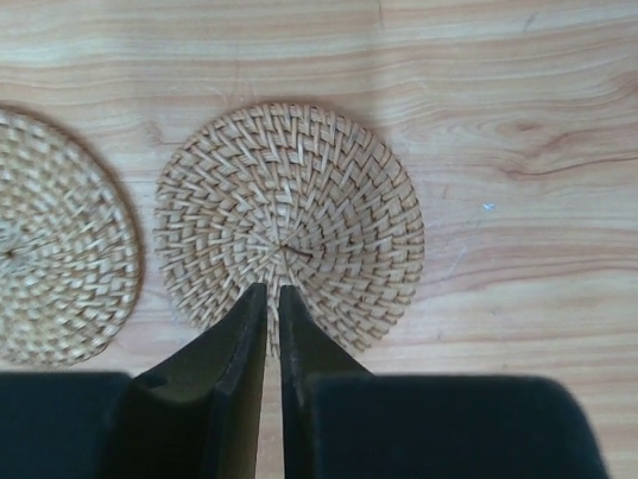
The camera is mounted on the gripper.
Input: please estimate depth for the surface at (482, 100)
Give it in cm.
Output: 15.1 cm
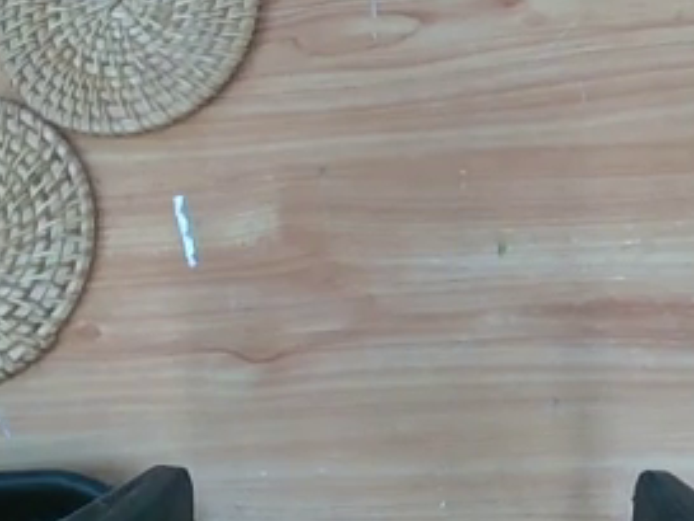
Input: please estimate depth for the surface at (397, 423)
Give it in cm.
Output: 31.6 cm
